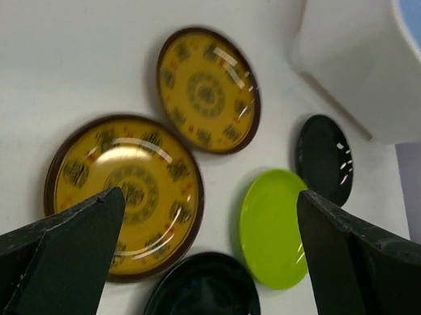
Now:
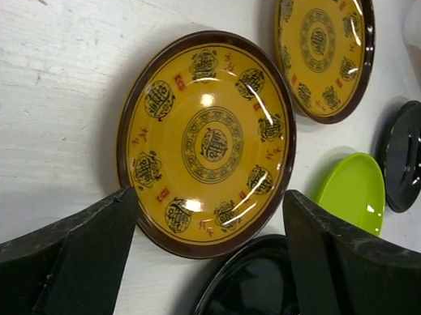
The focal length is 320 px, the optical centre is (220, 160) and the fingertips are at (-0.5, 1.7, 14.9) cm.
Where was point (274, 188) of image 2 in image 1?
[193, 216]
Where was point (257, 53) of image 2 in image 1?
[147, 120]
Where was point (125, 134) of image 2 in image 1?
[51, 202]
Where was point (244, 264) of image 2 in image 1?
[185, 279]
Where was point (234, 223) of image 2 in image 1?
[164, 250]
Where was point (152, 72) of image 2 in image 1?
[62, 155]
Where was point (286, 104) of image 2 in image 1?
[186, 149]
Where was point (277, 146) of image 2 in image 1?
[188, 182]
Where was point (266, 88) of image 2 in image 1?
[165, 142]
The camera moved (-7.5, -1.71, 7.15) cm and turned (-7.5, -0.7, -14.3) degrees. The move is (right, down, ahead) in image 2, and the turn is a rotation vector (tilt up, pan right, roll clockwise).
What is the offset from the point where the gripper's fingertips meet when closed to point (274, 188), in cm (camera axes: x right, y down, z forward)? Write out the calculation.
Same point in image 1: (193, 216)
Lens distortion: small
Without the rotation = (193, 216) rotated by (7.5, 0.7, 14.3) degrees = (190, 166)
Disparity in x = 190 - 274 = -84 px
Pixels from centre = 190 - 220 = -30 px
Depth = (focal length × move right - pixels from centre × move ahead) / disparity = (320 × (-7.5) - (-30) × 7.15) / (-84) = (-2400 - (-214.5)) / (-84) = -2185.5 / (-84) = 26.0 cm
Right of the camera = (x - centre x) × depth / focal length = (274 - 220) × 26.0 / 320 = 4.4 cm
Down from the camera = (y - centre y) × depth / focal length = (188 - 160) × 26.0 / 320 = 2.3 cm
From the fingertips = (right, down, depth) - fingertips = (4.4, 2.3, 26.0) - (-0.5, 1.7, 14.9) = (4.9, 0.6, 11.1) cm
Is that point where the fingertips would close? no
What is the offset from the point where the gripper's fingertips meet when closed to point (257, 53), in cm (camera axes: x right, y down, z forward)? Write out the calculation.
Same point in image 1: (147, 120)
Lens distortion: small
Without the rotation = (147, 120) rotated by (7.5, 0.7, 14.3) degrees = (167, 60)
Disparity in x = 167 - 257 = -90 px
Pixels from centre = 167 - 220 = -53 px
Depth = (focal length × move right - pixels from centre × move ahead) / disparity = (320 × (-7.5) - (-53) × 7.15) / (-90) = (-2400 - (-378.95)) / (-90) = -2021.05 / (-90) = 22.5 cm
Right of the camera = (x - centre x) × depth / focal length = (257 - 220) × 22.5 / 320 = 2.6 cm
Down from the camera = (y - centre y) × depth / focal length = (53 - 160) × 22.5 / 320 = -7.5 cm
From the fingertips = (right, down, depth) - fingertips = (2.6, -7.5, 22.5) - (-0.5, 1.7, 14.9) = (3.1, -9.2, 7.6) cm
Is that point where the fingertips would close? no
